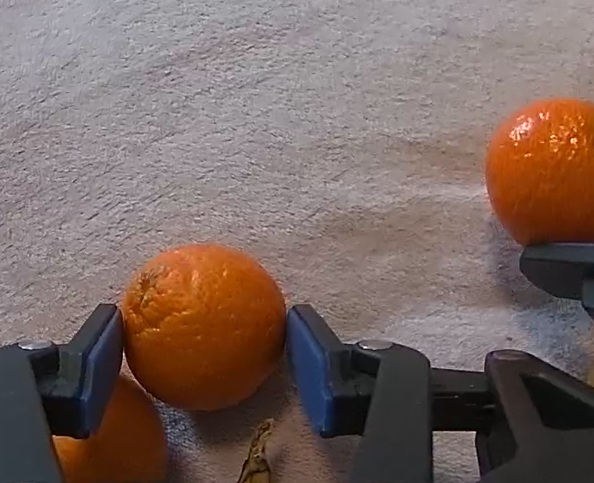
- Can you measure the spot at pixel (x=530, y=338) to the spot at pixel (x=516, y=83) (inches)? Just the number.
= 3.7
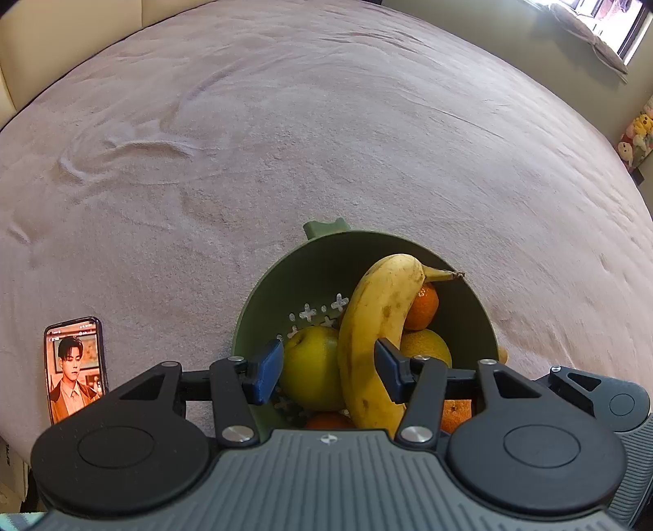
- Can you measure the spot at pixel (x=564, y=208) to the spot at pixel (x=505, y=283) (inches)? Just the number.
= 11.8
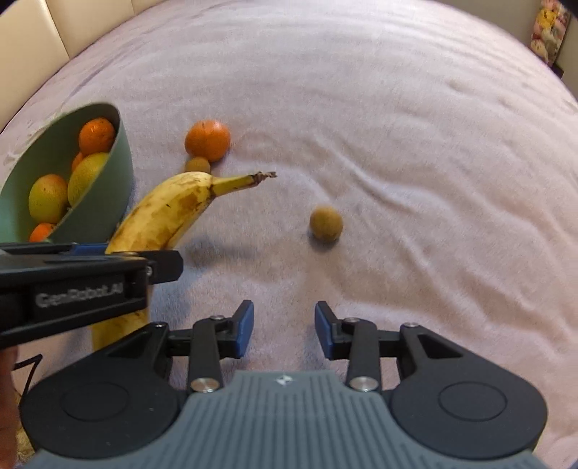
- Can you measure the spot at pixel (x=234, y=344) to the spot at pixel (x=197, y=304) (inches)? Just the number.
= 4.4
